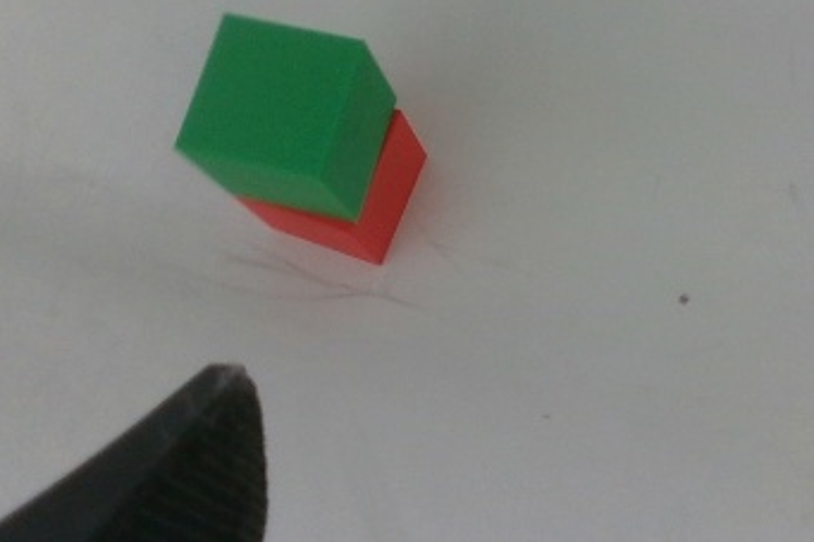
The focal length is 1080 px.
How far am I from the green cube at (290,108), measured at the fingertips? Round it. 25cm
